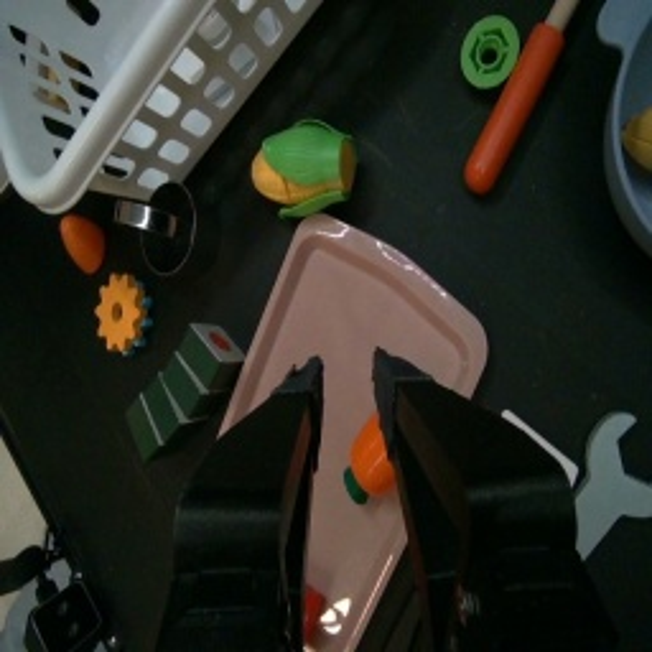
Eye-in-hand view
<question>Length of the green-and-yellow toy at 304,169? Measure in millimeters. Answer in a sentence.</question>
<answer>Based on the photo, the length of the green-and-yellow toy at 304,169 is estimated at 77 mm.</answer>
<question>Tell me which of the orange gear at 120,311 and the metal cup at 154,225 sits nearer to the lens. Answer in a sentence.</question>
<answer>Comparing the orange gear at 120,311 with the metal cup at 154,225, the nearer to the camera is the metal cup.</answer>
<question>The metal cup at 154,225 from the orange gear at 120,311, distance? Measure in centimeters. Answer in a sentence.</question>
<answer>The vector from the metal cup at 154,225 to the orange gear at 120,311 has a length of 12.9 cm.</answer>
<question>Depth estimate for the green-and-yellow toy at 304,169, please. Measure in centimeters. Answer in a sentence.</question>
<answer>From the viewpoint of this photo, the green-and-yellow toy at 304,169 is 27.7 cm away.</answer>
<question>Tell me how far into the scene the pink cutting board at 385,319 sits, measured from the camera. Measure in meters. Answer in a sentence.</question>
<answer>The depth of the pink cutting board at 385,319 is 0.288 m.</answer>
